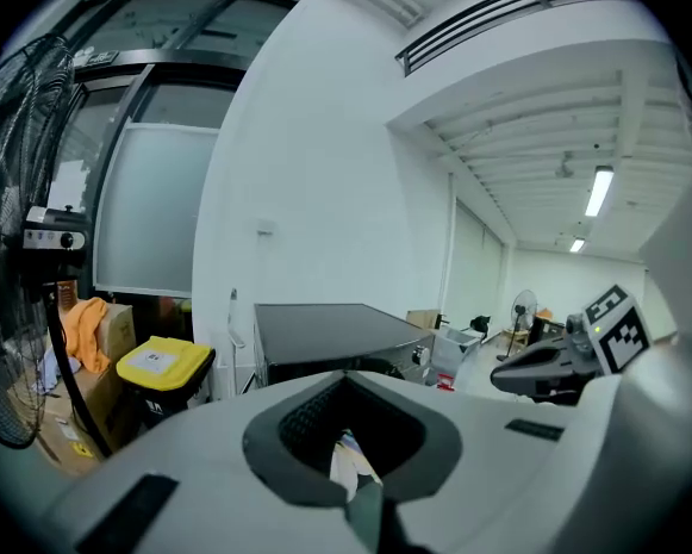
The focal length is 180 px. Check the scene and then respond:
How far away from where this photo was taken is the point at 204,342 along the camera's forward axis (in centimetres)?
80.1

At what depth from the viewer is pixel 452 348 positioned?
145.0cm

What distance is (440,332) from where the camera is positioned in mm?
1737

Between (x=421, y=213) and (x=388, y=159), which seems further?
(x=421, y=213)

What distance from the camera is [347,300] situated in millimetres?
1275

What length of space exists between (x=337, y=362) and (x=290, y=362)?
0.109m

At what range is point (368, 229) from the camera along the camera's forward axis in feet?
4.295

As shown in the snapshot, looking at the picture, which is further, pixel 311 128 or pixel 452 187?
pixel 452 187

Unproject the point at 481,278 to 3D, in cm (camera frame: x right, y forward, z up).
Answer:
(270.6, 312.3, -0.7)

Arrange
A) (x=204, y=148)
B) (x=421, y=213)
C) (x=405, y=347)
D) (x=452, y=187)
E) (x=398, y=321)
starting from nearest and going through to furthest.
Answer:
(x=405, y=347)
(x=398, y=321)
(x=204, y=148)
(x=421, y=213)
(x=452, y=187)

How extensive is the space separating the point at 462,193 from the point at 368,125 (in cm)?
179.6

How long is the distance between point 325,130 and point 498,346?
516.5 centimetres

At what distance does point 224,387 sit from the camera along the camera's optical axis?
32.11 inches

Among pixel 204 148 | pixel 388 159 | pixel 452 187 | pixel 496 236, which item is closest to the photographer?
pixel 204 148

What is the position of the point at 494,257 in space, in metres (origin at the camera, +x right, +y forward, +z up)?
(3.510, 3.572, 0.472)

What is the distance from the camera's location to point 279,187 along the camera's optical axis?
949 mm

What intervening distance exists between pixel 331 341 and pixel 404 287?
1.263 metres

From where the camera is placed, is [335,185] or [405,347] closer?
[405,347]

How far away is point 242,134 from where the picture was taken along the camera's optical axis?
78.2 cm

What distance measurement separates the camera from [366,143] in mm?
1215

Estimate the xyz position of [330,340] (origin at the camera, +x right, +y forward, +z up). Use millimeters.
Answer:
(-43, 481, -176)

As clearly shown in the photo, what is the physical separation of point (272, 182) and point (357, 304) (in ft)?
2.815

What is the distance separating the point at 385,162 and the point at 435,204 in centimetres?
78.1
